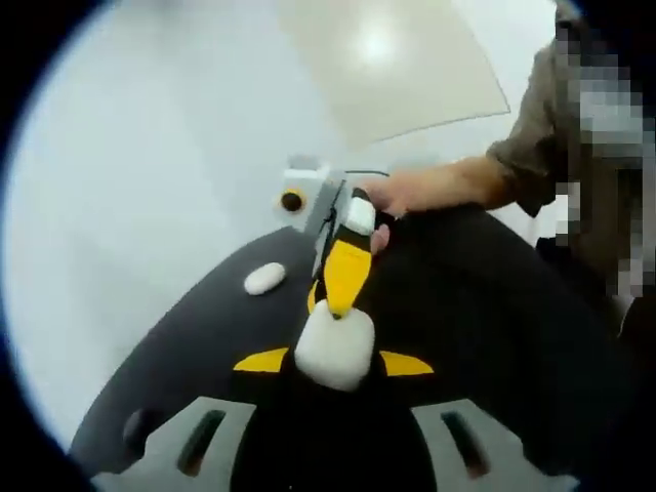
Q1. How far back from the black table at <482, 338> is point <413, 107> along the optical axis?
A1. About 15.7 in.

Q2. How far back from the white charging case at <335, 349> is point <485, 273> along the optical axis?
A2. About 1.7 in.

Q3. How far back from point <434, 345> is point <414, 191> along the optical axis?
A3. About 6.0 in.

Q4. How far back from point <362, 251> is point <259, 128> along the optical axis?
A4. About 17.6 in.

Q5. Distance from camera to point <474, 332>: does it exceed 8 in?
A5. no

Q6. What is the distance between the white charging case at <335, 349> and the black table at <482, 338>, measured point to point?
A6. Approximately 3.5 in.

